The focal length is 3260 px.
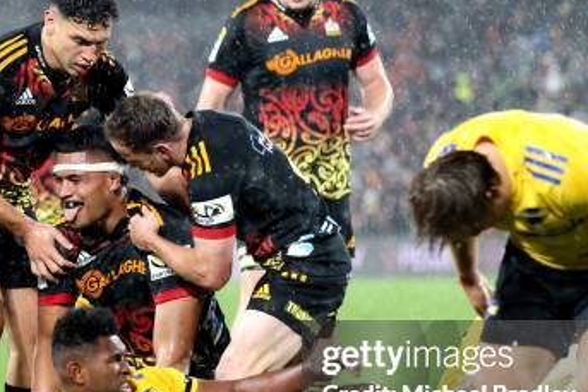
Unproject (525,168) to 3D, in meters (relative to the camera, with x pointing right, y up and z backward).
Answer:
(0.68, 0.08, -9.61)

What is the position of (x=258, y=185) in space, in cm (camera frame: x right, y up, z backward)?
(-14, 4, -1254)

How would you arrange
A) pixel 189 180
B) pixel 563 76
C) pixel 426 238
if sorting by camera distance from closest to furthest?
1. pixel 426 238
2. pixel 189 180
3. pixel 563 76

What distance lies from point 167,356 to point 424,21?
129 ft

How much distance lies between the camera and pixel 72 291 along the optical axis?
46.5ft

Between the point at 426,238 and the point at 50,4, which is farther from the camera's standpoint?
the point at 50,4

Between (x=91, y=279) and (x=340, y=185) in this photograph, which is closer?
(x=91, y=279)

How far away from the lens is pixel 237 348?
12.6m

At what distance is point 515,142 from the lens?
31.8ft

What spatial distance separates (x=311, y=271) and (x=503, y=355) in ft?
8.69

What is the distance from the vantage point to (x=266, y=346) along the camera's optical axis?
12.6 meters

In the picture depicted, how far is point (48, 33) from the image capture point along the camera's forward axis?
14.0 meters

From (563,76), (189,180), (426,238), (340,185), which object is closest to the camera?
(426,238)

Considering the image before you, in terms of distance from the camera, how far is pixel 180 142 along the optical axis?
12.4 m

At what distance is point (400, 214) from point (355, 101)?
1929 millimetres

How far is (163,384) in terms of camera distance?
11.2 m

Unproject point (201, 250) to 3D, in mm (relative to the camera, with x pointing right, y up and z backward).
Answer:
(-357, -211, -12556)

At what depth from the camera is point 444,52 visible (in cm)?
5194

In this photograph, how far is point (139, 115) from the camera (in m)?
12.2

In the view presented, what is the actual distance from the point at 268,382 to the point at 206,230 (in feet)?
4.54

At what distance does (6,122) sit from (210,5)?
41.2 meters

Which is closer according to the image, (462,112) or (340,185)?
(340,185)

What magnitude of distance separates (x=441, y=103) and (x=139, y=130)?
39.7 m
